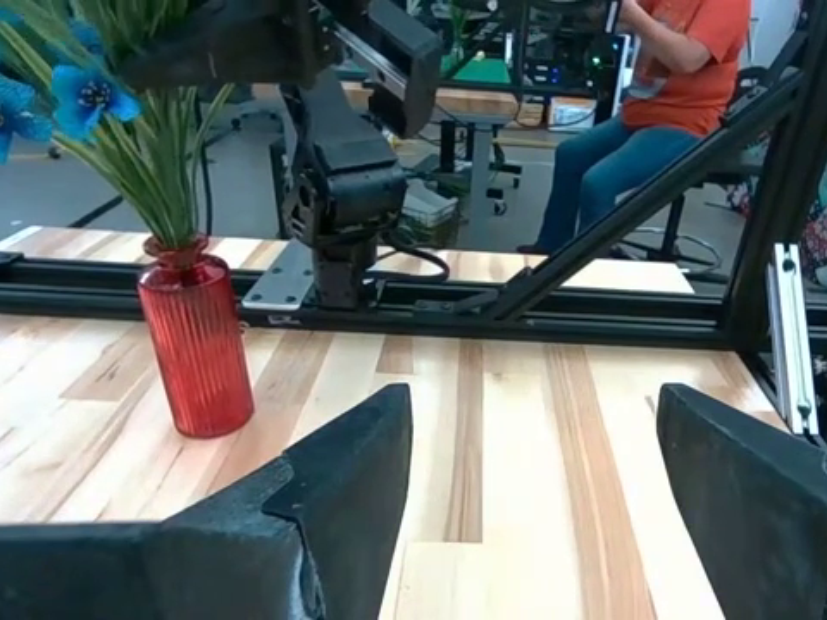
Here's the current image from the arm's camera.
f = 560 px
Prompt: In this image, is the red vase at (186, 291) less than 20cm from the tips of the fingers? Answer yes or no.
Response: no

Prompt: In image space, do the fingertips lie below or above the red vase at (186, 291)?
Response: below

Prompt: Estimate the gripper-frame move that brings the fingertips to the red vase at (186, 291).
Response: 18.5cm to the left / 4.2cm down / 21.2cm forward

